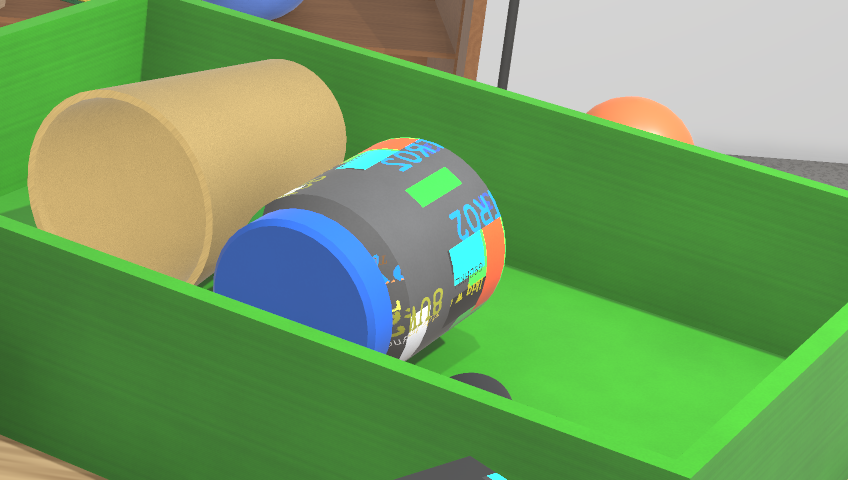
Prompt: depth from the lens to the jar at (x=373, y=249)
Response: 29.4 in

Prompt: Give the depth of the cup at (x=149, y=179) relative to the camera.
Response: 34.6 in

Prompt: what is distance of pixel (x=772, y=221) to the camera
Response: 33.3 in

